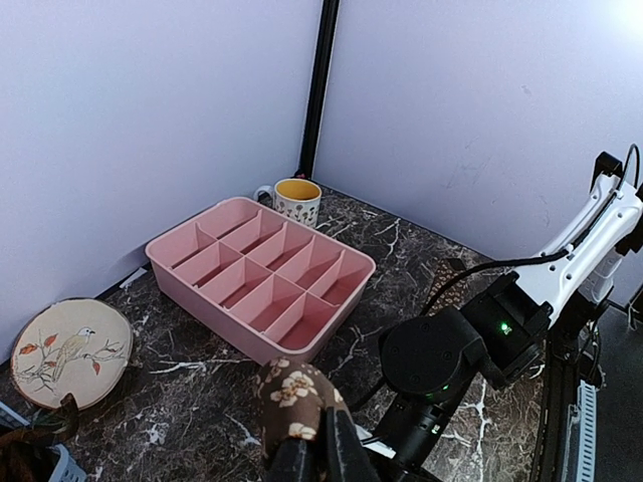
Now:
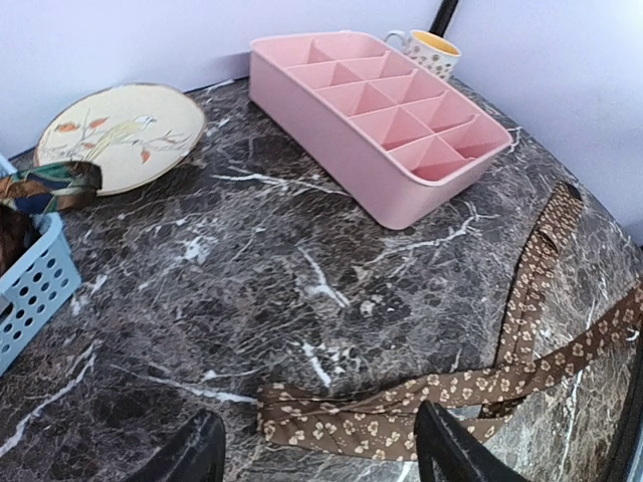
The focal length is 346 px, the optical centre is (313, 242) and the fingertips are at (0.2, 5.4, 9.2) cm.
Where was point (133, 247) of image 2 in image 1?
[112, 442]
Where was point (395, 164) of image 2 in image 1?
[272, 345]
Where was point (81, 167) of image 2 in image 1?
[65, 409]
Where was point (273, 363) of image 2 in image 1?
out of view
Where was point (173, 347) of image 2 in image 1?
out of view
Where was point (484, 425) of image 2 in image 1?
out of view
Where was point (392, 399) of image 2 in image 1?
out of view
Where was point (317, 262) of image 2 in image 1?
[241, 421]
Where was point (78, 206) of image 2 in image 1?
[72, 433]
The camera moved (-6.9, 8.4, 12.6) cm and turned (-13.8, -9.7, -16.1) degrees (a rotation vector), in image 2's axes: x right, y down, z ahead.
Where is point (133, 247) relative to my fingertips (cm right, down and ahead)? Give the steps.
In image 1: (112, 442)
Lens distortion: too large to triangulate
Estimated depth ≈ 28.0 cm
Right of the camera ≈ -16.1 cm
Down from the camera ≈ 0.4 cm
Offset = (right, down, depth) − fingertips = (-16.1, 0.4, 28.0) − (0.2, 5.4, 9.2) = (-16.3, -5.0, 18.8) cm
Would the fingertips close on that exact spot? no
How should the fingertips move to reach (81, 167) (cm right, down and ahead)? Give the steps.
In image 1: (65, 409)
Lens distortion: too large to triangulate
Estimated depth ≈ 20.2 cm
Right of the camera ≈ -16.3 cm
Down from the camera ≈ -5.3 cm
Offset = (right, down, depth) − fingertips = (-16.3, -5.3, 20.2) − (0.2, 5.4, 9.2) = (-16.5, -10.7, 11.0) cm
Would the fingertips close on that exact spot? no
